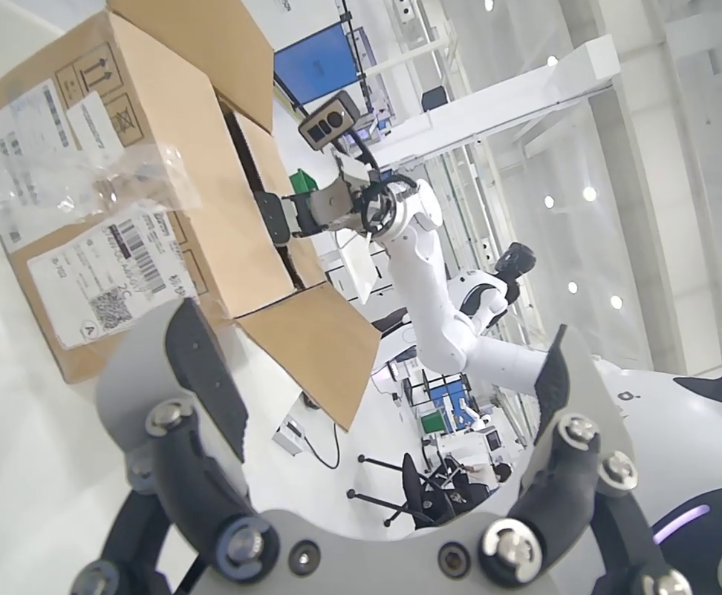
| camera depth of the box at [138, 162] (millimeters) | 251 |
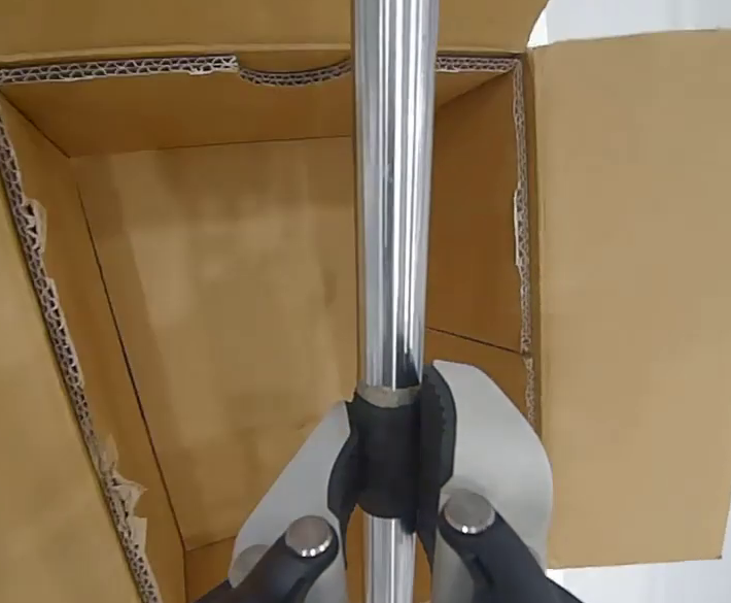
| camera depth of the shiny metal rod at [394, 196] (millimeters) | 110 |
